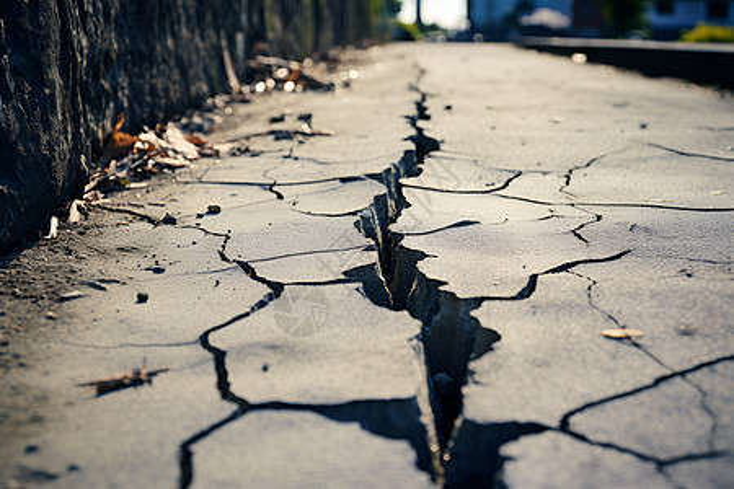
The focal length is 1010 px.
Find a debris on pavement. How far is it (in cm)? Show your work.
Location: (123, 380)
Edge pixels: (77, 385), (168, 369)
Apparent size = sqrt((168 - 77)**2 + (385 - 369)**2) = 92 px
Real size ~ 8.0 cm
Distance from the camera = focal length * real size / apparent size = 1010 * 8.0 / 92 = 87.8 cm
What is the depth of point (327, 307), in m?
0.998
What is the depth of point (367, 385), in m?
0.850
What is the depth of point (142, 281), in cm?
108.1
